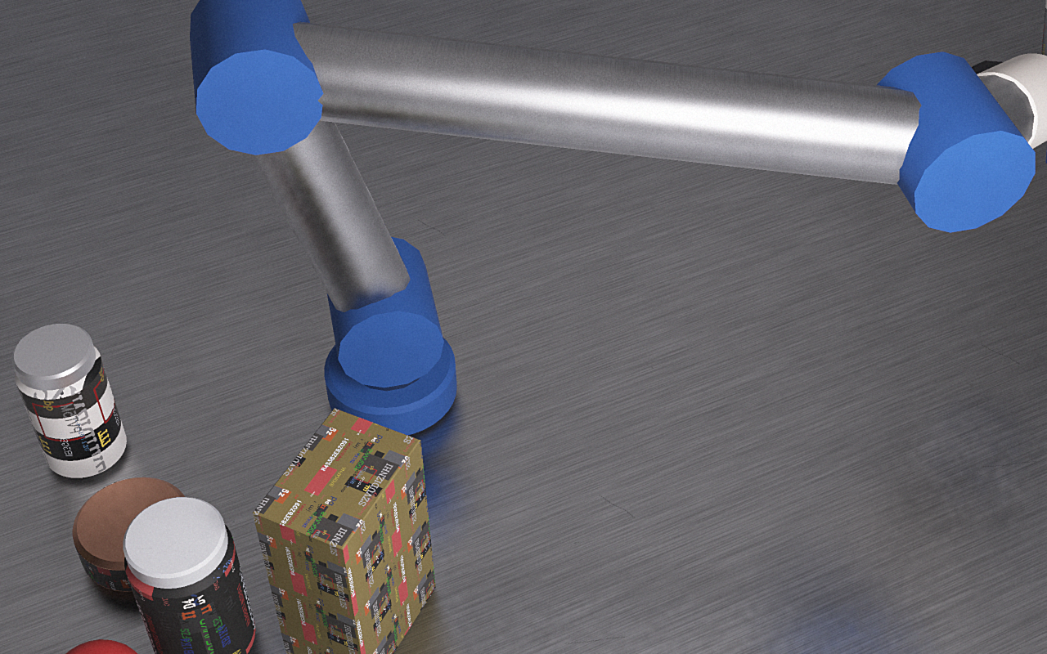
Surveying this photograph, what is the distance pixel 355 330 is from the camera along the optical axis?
1078 millimetres

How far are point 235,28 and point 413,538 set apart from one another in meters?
0.355

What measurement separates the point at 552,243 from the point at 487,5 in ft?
1.323

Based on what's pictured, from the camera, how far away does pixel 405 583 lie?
39.21 inches

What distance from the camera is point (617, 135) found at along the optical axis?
928 millimetres

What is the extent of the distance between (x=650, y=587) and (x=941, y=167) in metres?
0.367

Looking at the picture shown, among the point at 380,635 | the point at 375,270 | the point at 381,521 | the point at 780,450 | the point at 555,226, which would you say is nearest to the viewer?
the point at 381,521

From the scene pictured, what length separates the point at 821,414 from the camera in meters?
1.170

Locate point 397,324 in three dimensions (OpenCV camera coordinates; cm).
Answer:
(-9.3, -0.2, 108.2)

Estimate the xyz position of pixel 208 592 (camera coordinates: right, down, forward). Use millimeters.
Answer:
(-204, 172, 940)

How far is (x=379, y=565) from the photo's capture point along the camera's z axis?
94.3 cm

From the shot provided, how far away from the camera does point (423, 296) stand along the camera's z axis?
1.104 metres

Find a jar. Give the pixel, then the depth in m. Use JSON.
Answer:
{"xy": [188, 580], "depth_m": 0.926}

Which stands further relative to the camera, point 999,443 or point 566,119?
point 999,443

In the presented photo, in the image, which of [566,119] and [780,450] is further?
[780,450]

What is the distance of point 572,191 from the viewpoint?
4.510 feet

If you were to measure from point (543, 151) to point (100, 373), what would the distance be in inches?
20.29

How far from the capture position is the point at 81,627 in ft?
3.406
